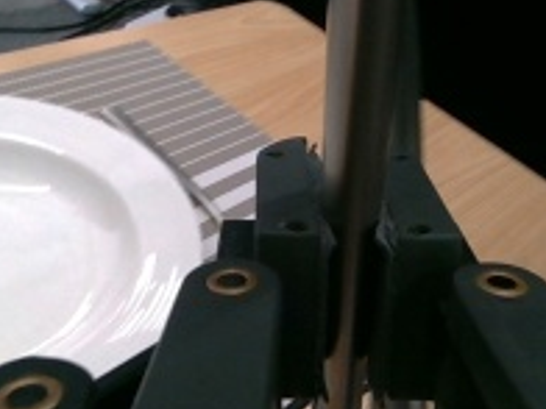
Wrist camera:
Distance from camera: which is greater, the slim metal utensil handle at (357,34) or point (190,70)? point (190,70)
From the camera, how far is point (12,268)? 299mm
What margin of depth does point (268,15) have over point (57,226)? 263mm
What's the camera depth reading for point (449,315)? 75mm
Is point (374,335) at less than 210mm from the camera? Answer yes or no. yes
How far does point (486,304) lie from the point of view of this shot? 70mm
